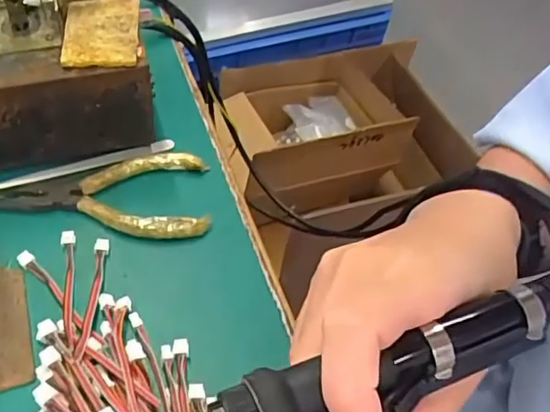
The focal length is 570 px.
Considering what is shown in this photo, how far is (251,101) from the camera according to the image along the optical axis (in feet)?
3.214

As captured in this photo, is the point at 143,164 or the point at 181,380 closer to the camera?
the point at 181,380

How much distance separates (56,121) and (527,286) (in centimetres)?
24.9

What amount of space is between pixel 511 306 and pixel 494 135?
199mm

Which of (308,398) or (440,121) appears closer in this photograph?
(308,398)

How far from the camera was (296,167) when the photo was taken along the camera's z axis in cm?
85.5

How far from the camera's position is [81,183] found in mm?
327

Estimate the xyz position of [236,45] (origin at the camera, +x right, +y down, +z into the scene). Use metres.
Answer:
(-0.072, -0.295, 1.027)

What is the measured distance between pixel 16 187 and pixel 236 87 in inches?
26.11

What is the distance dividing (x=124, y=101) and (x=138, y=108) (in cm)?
1.1

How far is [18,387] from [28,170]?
13.3cm

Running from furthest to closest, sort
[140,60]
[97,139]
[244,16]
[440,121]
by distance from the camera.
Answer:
[244,16] > [440,121] > [97,139] > [140,60]

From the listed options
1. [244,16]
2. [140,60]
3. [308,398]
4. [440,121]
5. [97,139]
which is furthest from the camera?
[244,16]

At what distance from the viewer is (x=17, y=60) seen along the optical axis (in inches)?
11.76

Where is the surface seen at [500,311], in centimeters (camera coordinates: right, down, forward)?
(7.6, 3.6, 20.9)

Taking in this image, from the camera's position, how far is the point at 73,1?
316 mm

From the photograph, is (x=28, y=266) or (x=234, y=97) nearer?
(x=28, y=266)

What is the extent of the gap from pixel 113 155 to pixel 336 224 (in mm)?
491

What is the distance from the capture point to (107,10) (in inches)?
12.63

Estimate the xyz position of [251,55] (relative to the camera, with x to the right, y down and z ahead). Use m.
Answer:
(-0.045, -0.279, 1.045)

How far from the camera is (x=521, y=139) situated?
0.359 meters

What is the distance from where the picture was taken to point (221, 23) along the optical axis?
116.6cm

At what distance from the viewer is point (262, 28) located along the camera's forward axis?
1.054 m
